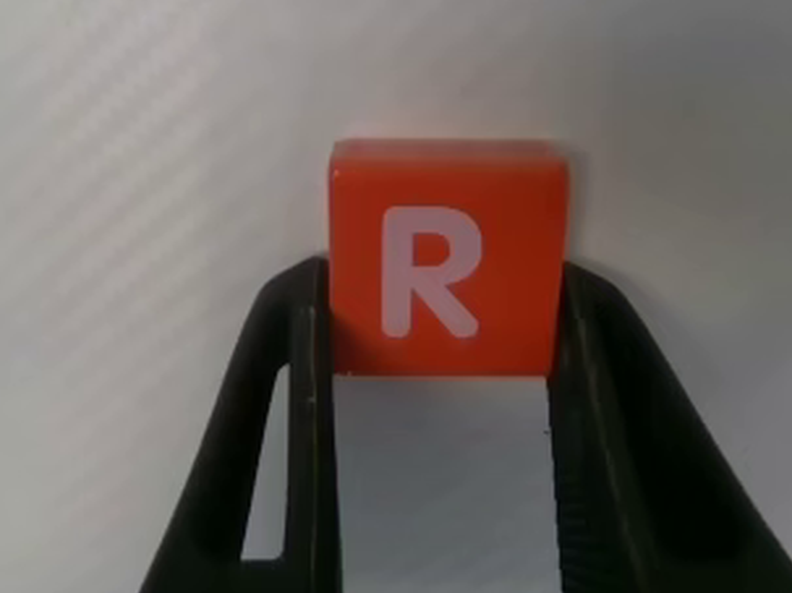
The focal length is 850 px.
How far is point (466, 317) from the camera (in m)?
0.106
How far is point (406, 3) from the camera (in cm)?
9.8
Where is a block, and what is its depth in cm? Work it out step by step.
Location: (448, 207)
Edges: (330, 258), (563, 258)
Apparent size = 563 − 330 = 233 px
Real size ≈ 2.8 cm
Distance from the camera = focal length × real size / apparent size = 850 × 2.8 / 233 = 10.2 cm
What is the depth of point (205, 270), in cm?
11.3
